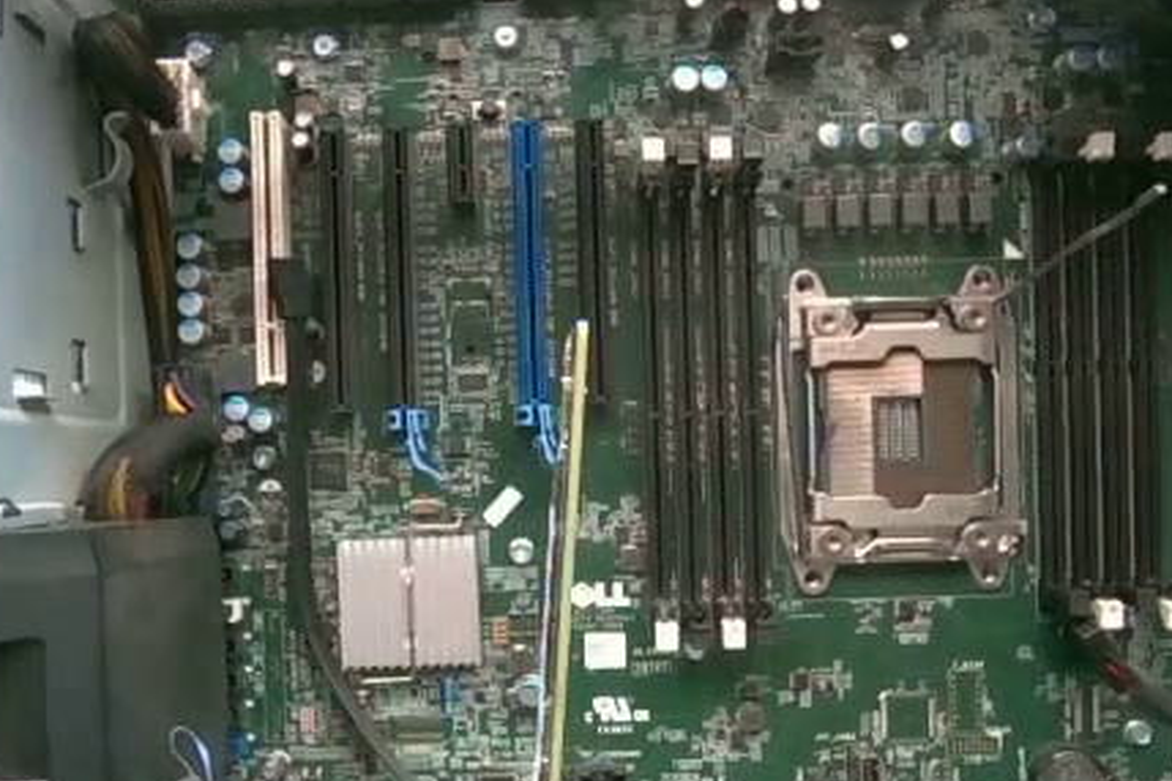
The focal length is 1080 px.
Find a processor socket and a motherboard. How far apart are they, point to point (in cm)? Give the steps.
Processor socket: pixel (900, 386), depth ≈ 34.1 cm
Motherboard: pixel (807, 189), depth ≈ 34.4 cm
Difference in the image plane ≈ 6.9 cm
Depth difference = 34.4 - 34.1 = 0.3 cm
Total distance = √(difference in the image plane² + depth difference²) = √(6.9² + 0.3²) = 6.9 cm
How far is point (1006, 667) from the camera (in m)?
0.344
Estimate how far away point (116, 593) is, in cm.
24.4
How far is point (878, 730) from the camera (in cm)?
34.6
